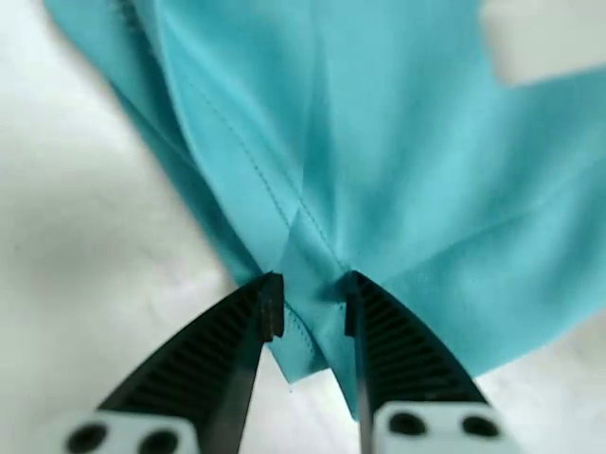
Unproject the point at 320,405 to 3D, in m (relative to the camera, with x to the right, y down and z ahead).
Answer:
(0.007, 0.071, 0.171)

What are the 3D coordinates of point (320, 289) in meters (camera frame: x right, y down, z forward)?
(0.006, 0.021, 0.140)

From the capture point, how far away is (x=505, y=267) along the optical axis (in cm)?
14.5

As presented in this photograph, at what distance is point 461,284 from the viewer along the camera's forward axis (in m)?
0.145

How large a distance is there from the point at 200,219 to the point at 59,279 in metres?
0.051

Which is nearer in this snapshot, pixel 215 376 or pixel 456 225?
pixel 215 376

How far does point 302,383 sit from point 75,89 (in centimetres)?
12.5

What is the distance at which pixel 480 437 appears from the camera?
2.88 inches

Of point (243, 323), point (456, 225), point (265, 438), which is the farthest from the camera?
point (265, 438)

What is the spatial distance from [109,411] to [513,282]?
12.8cm

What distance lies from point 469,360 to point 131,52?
143mm

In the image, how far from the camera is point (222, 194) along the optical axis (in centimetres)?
12.5

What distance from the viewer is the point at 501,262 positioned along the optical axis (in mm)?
144

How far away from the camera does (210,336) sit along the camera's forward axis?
0.101 meters

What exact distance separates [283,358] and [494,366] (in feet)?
0.246

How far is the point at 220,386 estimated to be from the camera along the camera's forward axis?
0.285ft

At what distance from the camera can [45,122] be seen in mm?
114

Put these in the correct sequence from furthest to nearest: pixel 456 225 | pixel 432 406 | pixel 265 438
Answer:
pixel 265 438, pixel 456 225, pixel 432 406

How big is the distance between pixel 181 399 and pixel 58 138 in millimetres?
79

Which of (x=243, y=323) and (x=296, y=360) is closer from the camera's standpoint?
(x=243, y=323)

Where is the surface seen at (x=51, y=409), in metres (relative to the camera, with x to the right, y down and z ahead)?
(-0.097, 0.070, 0.165)

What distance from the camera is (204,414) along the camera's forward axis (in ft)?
0.263
